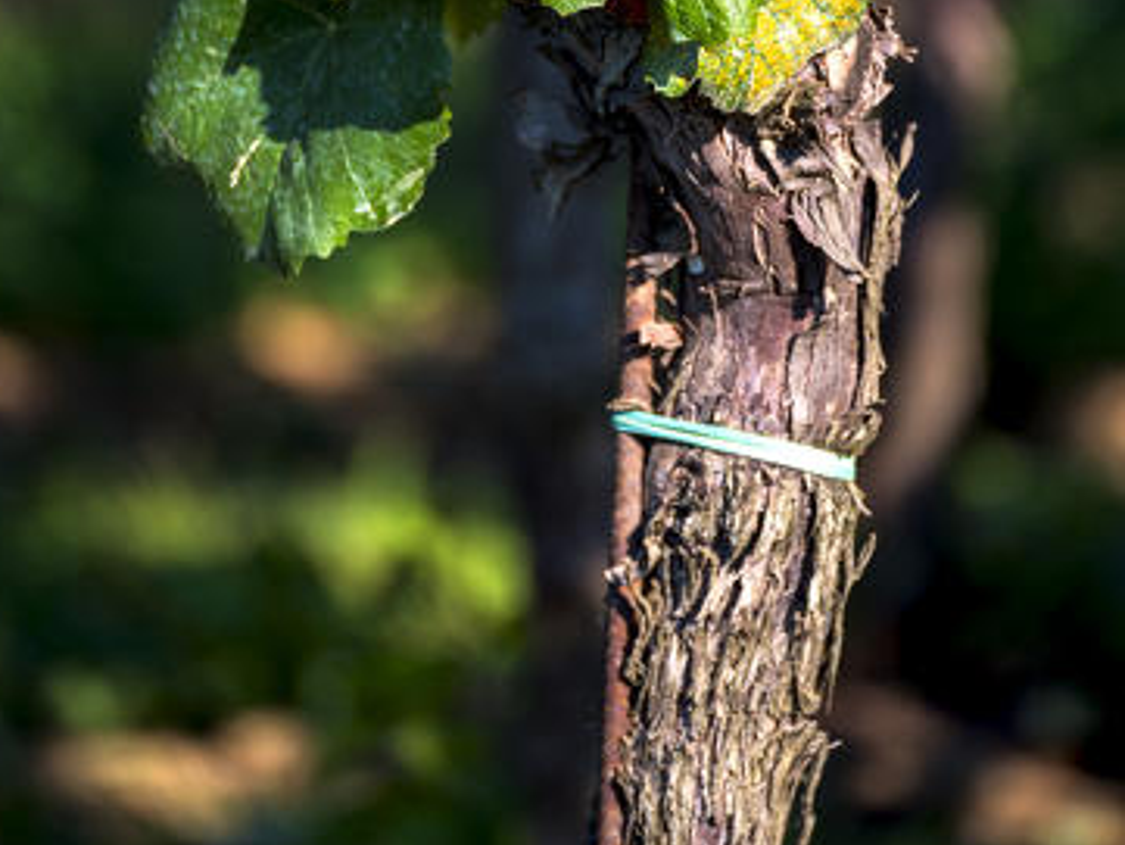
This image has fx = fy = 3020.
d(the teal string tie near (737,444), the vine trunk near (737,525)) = 2.8 cm
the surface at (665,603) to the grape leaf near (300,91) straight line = 22.4 cm
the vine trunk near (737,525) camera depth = 105.4 cm
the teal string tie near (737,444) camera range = 105.7 cm
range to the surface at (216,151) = 103.6 cm
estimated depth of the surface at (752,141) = 103.9 cm
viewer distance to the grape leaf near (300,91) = 103.5 cm
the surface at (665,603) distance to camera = 106.8 cm
